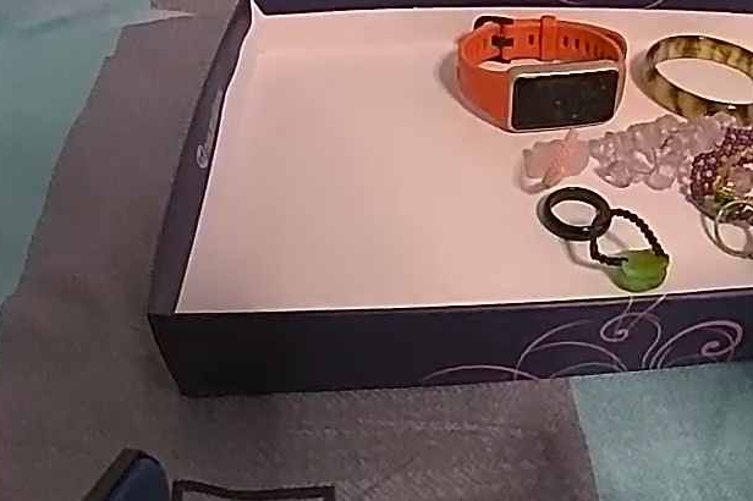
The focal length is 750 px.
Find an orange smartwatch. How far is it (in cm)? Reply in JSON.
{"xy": [547, 72], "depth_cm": 25.9}
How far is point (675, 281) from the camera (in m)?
0.222
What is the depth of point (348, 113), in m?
0.278
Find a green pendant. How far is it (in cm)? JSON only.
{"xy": [642, 271], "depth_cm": 21.7}
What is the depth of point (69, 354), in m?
0.192
